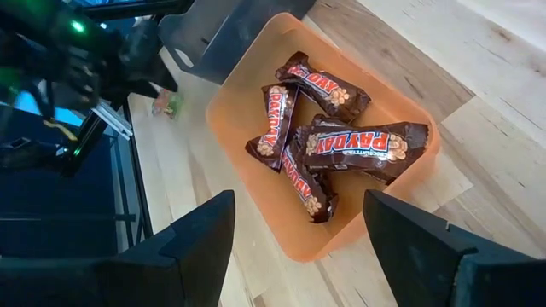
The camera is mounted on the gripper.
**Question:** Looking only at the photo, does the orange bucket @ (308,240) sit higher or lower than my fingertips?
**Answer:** lower

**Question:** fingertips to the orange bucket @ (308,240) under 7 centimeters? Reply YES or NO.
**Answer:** NO

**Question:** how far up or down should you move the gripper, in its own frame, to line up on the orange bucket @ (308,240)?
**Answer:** 8.1 centimeters down

